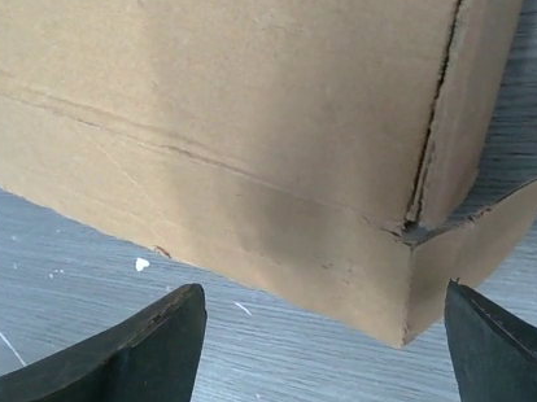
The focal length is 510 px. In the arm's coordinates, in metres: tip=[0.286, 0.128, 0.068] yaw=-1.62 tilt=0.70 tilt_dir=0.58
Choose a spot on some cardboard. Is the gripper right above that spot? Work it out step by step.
Cardboard: at (254, 96)
Spot straight below the gripper: (326, 287)
Gap right in the picture ≈ -0.019 m
Gap up in the picture ≈ 0.055 m
Picture right, in the arm's axes = (cos(yaw), sin(yaw)) = (cos(-1.62), sin(-1.62)) = (-0.049, -0.999)
Picture up, in the arm's axes = (-sin(yaw), cos(yaw)) = (0.999, -0.049)
Move = gap right × picture right + gap up × picture up = -0.019 × (-0.049, -0.999) + 0.055 × (0.999, -0.049) = (0.056, 0.016) m
New position = tip + move = (0.286, 0.128) + (0.056, 0.016) = (0.342, 0.144) m
Distance to move = √(0.056² + 0.016²) = 0.058 m
Lined up (within 0.02 m)? 0.058 ≥ 0.02, so no
